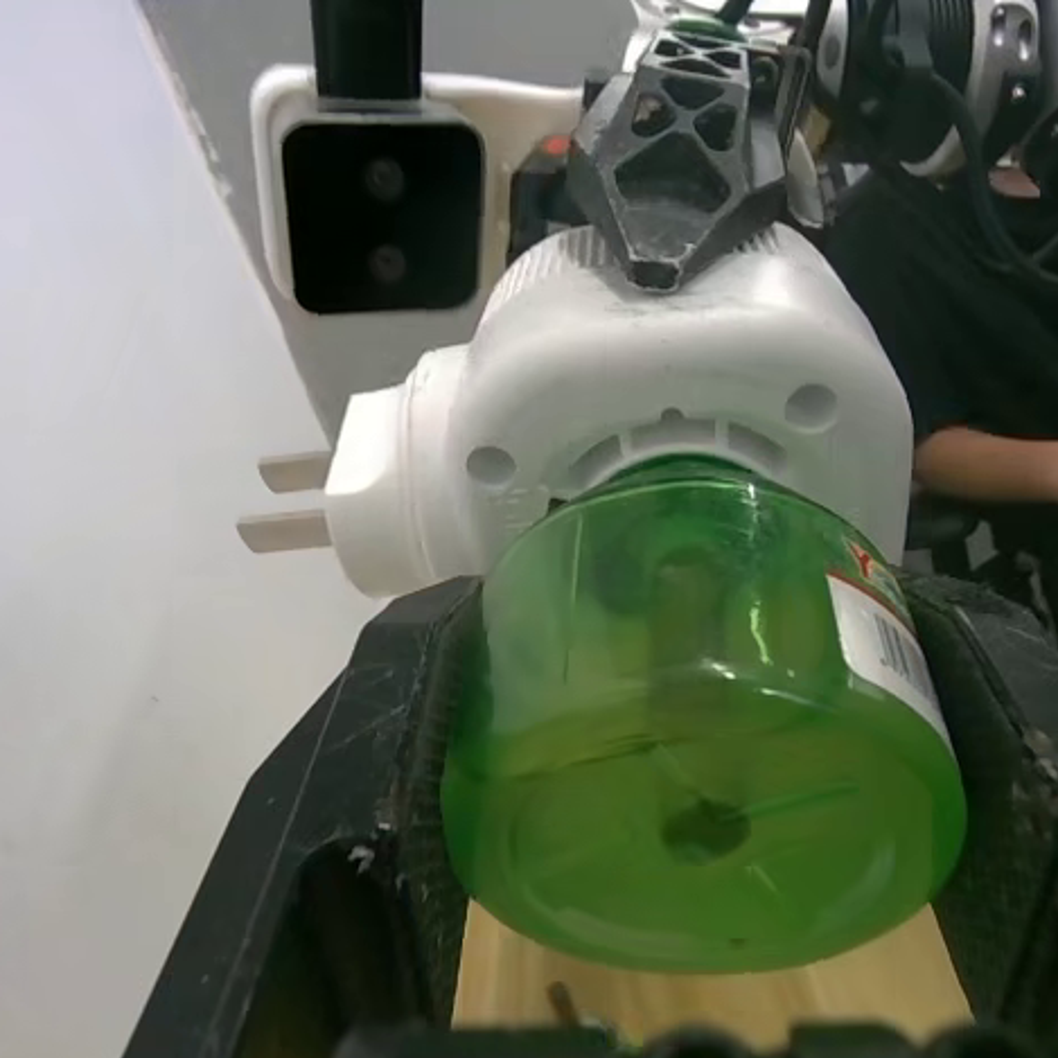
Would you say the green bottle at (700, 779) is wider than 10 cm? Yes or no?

No.

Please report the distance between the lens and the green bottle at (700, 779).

About 7.1 cm.

